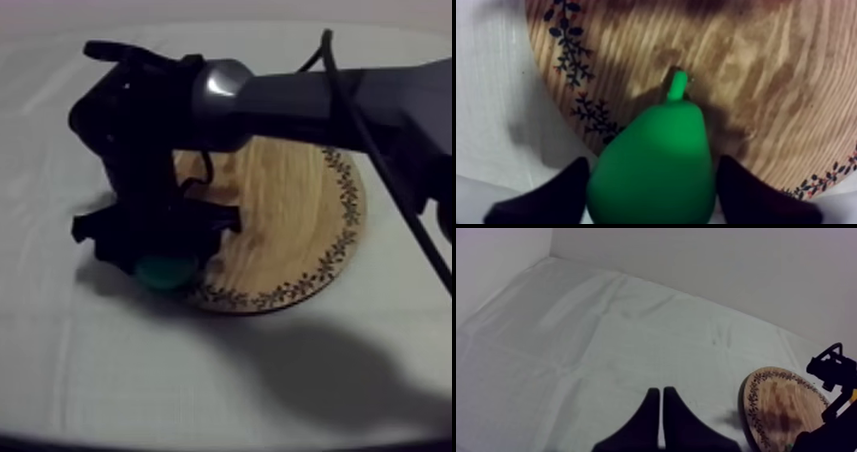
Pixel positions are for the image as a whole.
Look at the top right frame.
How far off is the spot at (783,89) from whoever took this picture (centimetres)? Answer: 13.4 centimetres
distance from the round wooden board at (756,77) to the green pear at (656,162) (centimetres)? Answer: 8.3 centimetres
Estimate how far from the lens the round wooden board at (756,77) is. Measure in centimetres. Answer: 13.2 centimetres
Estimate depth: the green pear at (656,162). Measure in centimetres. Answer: 9.1 centimetres
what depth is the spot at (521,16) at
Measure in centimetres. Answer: 11.8 centimetres
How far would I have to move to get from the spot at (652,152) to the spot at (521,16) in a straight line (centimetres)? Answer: 11.3 centimetres
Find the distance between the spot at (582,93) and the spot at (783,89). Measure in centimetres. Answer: 12.3 centimetres
